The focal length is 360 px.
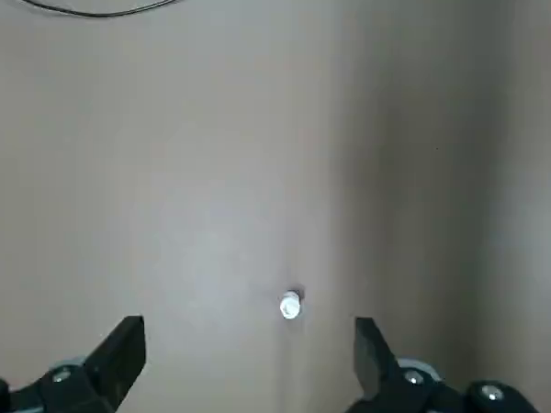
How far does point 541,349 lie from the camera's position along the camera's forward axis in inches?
25.33

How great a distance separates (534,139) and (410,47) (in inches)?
10.50

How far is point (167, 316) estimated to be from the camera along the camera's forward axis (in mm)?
660

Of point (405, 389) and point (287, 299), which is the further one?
point (287, 299)

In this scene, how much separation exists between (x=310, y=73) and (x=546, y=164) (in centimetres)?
43.6

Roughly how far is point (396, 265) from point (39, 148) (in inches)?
26.84

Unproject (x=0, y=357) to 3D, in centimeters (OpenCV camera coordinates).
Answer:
(-53.2, 29.3, 67.6)

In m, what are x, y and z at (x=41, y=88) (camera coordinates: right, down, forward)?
(-0.421, -0.213, 0.630)

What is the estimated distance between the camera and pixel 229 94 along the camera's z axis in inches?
24.49

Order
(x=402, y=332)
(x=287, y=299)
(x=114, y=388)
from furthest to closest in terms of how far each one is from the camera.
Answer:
(x=402, y=332) > (x=287, y=299) > (x=114, y=388)

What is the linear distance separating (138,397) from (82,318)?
18.6 centimetres

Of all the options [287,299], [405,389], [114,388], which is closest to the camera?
[405,389]

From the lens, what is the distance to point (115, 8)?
0.615 m

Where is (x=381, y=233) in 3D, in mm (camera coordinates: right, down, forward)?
(188, 48, 634)

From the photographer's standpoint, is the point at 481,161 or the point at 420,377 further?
the point at 481,161

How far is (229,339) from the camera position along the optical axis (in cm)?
66.0

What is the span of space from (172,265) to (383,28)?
1.828 ft

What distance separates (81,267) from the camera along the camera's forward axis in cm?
65.6

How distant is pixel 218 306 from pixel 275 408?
0.741 ft

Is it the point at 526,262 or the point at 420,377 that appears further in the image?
the point at 526,262

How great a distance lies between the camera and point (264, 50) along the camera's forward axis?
61.4cm

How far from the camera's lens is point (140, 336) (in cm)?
14.8

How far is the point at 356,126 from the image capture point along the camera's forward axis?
2.033 feet
